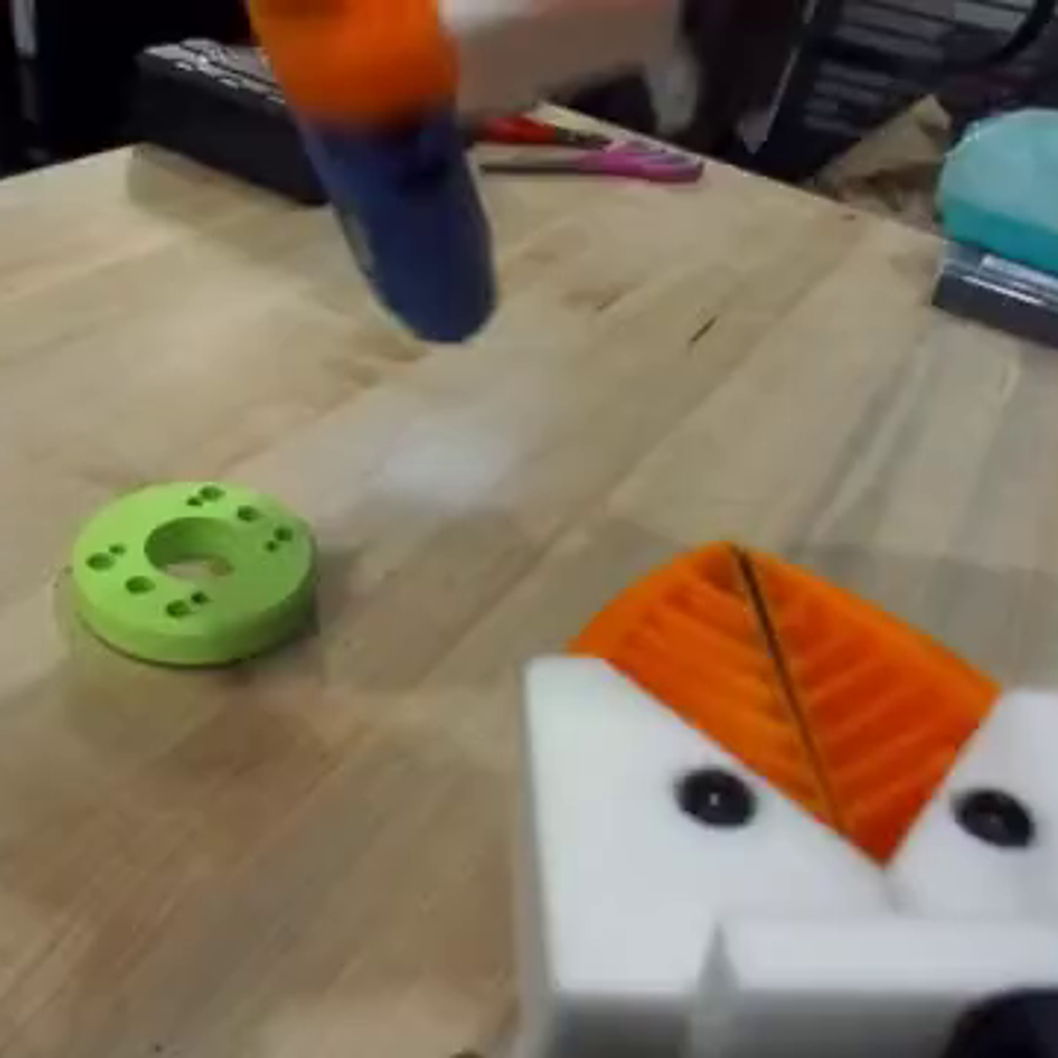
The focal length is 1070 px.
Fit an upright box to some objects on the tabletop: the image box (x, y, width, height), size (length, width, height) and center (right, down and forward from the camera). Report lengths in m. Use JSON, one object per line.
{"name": "green plastic ring", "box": [71, 482, 243, 182], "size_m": [0.084, 0.080, 0.021], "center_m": [-0.123, 0.020, 0.393]}

